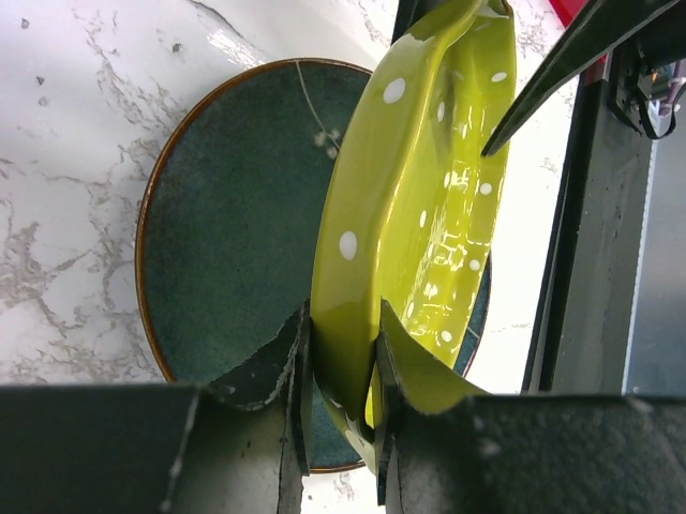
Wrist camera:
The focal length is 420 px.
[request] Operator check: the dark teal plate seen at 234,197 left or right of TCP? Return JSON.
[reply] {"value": "left"}
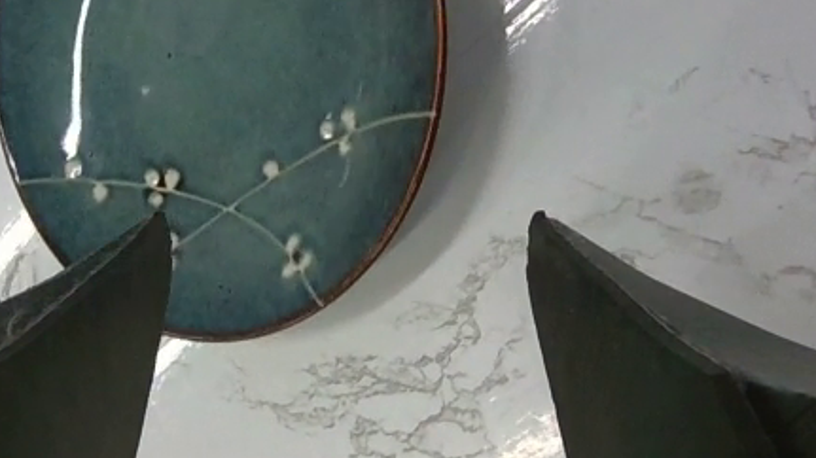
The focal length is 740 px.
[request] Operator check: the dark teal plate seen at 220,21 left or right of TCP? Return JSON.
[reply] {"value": "left"}
